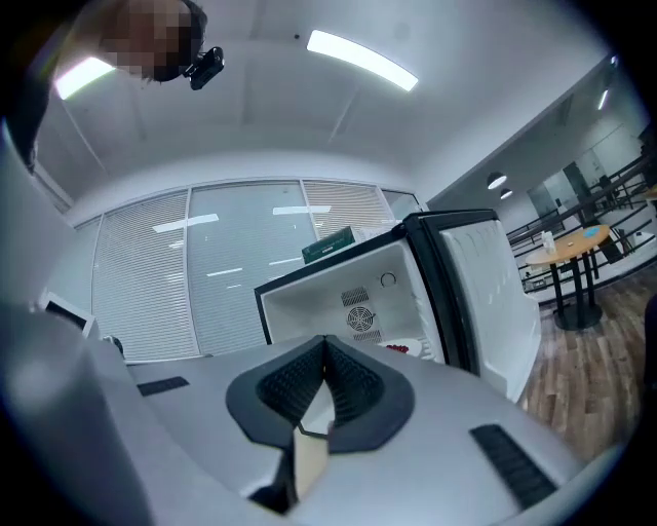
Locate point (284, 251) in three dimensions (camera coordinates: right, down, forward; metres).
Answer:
(-0.361, -0.094, 1.272)

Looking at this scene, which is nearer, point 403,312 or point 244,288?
point 403,312

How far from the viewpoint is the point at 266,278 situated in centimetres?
114.7

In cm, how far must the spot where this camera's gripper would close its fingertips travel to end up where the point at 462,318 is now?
21.7

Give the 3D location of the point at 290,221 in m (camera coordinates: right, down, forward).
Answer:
(-0.348, -0.376, 1.376)

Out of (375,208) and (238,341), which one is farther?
(375,208)

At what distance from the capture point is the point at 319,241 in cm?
42.5

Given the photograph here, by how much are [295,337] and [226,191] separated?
1.49 m

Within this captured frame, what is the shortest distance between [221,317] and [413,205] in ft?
9.47

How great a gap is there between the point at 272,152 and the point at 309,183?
639 mm

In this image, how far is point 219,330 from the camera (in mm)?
906

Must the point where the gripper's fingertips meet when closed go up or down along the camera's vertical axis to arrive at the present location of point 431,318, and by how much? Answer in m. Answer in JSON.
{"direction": "down", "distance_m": 0.046}

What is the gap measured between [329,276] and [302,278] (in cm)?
6.3

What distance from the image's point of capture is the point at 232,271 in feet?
3.51

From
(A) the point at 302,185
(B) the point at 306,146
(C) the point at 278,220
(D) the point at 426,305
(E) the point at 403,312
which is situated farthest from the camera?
(B) the point at 306,146

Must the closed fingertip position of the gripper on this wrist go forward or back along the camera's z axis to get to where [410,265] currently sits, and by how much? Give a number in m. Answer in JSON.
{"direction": "forward", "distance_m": 0.155}

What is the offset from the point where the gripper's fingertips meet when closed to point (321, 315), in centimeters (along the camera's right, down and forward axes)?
(-1.5, 14.2, 44.2)

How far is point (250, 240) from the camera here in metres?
1.20

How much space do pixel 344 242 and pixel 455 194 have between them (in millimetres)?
2940

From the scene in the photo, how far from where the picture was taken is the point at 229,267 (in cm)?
107.1

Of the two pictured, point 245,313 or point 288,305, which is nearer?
point 288,305

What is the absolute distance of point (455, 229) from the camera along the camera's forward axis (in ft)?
0.79

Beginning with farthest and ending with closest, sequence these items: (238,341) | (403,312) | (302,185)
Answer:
(302,185)
(238,341)
(403,312)

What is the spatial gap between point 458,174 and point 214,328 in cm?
329.2

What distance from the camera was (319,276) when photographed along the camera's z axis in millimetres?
344

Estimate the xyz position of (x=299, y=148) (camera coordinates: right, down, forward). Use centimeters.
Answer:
(-37.2, -147.8, 173.4)

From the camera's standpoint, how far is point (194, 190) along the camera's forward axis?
3.732 ft
